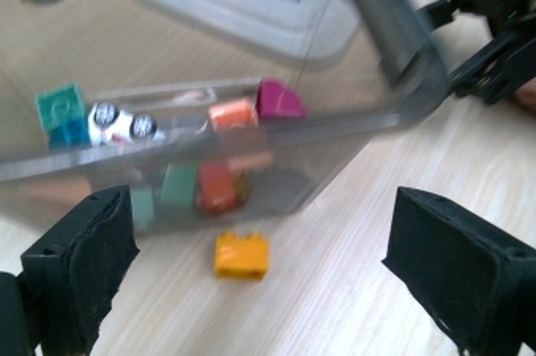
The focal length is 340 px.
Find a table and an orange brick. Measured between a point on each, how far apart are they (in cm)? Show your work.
Table: at (339, 315), depth: about 21.9 cm
Orange brick: at (241, 254), depth: about 20.4 cm
Difference across the image: about 7.6 cm
Depth difference = 21.9 - 20.4 = 1.5 cm
Total distance = sqrt(difference across the image^2 + depth difference^2) = sqrt(7.6^2 + 1.5^2) = 7.7 cm
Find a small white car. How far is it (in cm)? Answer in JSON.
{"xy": [122, 122], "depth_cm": 22.3}
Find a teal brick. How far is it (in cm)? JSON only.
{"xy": [60, 104], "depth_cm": 25.3}
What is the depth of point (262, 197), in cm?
20.1
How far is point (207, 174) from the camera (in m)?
0.160
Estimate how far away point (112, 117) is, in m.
0.222
